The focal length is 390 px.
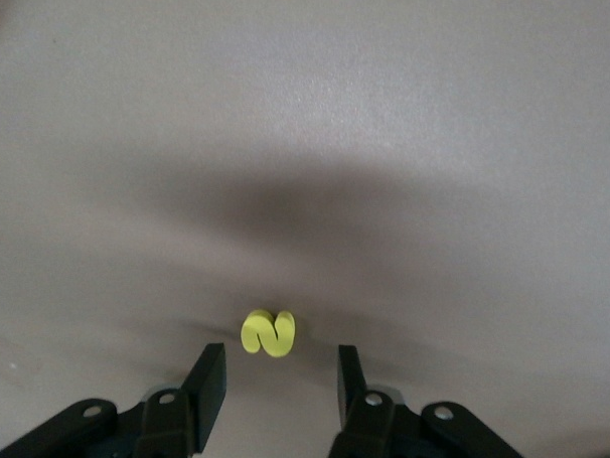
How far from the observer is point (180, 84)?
0.548 feet

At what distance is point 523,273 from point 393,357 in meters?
0.071

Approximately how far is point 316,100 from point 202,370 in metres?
0.115

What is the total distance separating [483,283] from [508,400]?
61 mm

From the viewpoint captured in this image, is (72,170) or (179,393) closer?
(179,393)

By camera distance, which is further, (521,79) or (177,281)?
(177,281)

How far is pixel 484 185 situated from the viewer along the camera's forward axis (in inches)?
6.52

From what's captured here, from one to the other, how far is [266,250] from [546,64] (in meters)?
0.140

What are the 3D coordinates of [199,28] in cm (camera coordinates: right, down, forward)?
(-4.4, -8.4, 16.2)

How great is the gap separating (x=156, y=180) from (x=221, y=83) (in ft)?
0.172

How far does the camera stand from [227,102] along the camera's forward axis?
0.548ft

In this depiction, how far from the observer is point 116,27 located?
0.164 m

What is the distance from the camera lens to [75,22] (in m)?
0.165

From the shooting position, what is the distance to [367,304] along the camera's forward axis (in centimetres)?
18.0

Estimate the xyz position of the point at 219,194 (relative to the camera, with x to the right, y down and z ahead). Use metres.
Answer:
(-0.038, -0.015, 0.175)

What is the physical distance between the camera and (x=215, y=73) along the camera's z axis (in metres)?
0.165

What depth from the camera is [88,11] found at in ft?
0.537

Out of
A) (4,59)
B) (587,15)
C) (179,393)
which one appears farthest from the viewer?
(4,59)

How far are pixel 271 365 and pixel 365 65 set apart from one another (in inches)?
5.65

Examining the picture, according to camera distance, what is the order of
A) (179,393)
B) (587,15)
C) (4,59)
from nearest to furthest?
1. (179,393)
2. (587,15)
3. (4,59)

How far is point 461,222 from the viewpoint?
0.169 meters

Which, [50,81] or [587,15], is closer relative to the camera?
[587,15]

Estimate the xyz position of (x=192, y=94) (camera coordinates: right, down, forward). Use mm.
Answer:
(-48, -58, 167)
